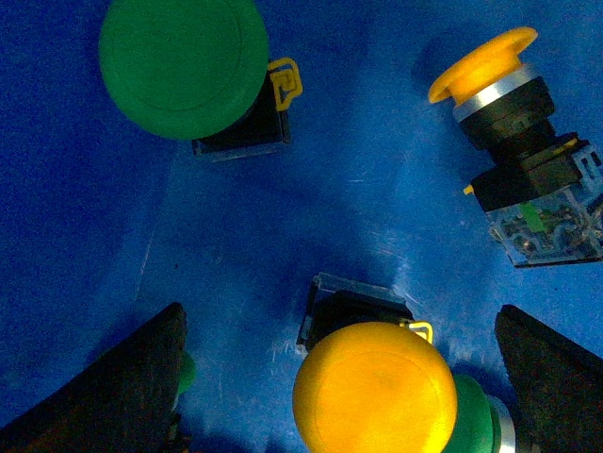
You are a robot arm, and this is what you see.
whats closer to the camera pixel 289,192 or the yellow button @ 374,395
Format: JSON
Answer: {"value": "yellow button @ 374,395"}
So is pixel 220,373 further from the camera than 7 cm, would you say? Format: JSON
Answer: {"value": true}
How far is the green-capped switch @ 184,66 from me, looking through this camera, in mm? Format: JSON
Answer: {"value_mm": 86}
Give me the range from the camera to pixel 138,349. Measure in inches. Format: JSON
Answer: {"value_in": 3.0}
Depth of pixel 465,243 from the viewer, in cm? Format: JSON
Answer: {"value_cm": 15.5}
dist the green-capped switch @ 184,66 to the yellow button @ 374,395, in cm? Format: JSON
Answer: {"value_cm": 8.5}
